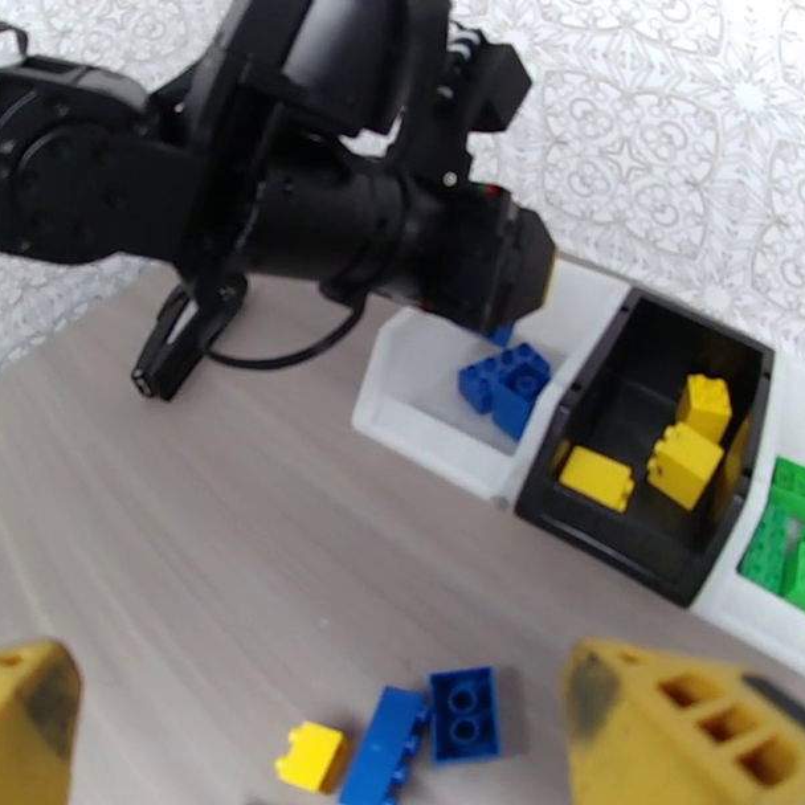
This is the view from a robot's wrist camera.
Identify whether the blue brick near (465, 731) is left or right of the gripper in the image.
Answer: right
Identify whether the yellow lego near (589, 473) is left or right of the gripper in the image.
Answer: right
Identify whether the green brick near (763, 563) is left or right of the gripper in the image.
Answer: right
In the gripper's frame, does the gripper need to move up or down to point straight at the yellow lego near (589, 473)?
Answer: down
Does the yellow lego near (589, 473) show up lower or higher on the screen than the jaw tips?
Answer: higher
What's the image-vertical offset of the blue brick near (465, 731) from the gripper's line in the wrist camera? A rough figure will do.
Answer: down 6 inches
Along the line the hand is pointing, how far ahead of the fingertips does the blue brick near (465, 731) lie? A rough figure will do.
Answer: 3 inches
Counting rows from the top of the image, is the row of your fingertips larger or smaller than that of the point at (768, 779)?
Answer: smaller
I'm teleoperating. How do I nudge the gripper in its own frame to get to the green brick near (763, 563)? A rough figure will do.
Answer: right 10 inches, then down 4 inches, then forward 4 inches
